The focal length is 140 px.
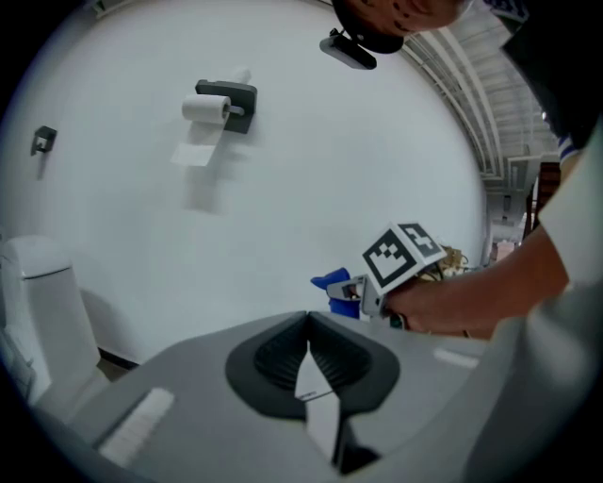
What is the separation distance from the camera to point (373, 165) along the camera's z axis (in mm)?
509

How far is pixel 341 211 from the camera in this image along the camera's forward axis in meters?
0.485

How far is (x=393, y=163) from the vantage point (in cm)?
54.7

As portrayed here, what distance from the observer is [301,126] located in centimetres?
39.6

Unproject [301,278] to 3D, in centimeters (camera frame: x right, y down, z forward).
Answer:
(-1.2, 12.9, 46.5)

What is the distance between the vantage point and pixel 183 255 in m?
0.333

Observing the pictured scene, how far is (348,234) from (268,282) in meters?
0.321

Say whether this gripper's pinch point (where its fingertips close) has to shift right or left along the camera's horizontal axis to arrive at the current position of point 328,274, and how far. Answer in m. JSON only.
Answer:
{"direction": "right", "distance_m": 0.044}

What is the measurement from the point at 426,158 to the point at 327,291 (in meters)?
1.015

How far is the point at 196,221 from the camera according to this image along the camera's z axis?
1.107 feet

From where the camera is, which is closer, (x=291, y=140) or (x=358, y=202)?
(x=291, y=140)

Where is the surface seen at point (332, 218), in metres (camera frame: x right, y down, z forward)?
(0.094, -0.075, 0.475)

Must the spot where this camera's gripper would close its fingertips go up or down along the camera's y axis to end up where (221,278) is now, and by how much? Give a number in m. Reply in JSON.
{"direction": "down", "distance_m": 0.060}

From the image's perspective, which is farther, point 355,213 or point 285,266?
point 355,213

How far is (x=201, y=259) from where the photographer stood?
353 millimetres

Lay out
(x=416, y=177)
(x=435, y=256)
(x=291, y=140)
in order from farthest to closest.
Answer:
1. (x=416, y=177)
2. (x=291, y=140)
3. (x=435, y=256)

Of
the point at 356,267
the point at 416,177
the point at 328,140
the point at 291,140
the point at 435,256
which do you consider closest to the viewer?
the point at 435,256

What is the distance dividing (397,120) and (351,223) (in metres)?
0.645

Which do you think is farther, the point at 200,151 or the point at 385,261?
the point at 200,151

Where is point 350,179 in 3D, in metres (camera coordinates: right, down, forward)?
(0.169, -0.222, 0.481)

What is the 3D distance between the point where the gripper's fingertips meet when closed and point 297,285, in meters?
0.368

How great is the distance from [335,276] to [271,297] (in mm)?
256

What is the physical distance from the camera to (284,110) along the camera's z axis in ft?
1.209

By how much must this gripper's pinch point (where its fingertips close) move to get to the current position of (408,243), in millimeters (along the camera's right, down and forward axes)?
(104, -50, 24)

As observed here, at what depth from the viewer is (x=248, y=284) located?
0.408 metres

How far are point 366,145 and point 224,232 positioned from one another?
2.005 feet

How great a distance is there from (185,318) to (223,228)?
0.329 m
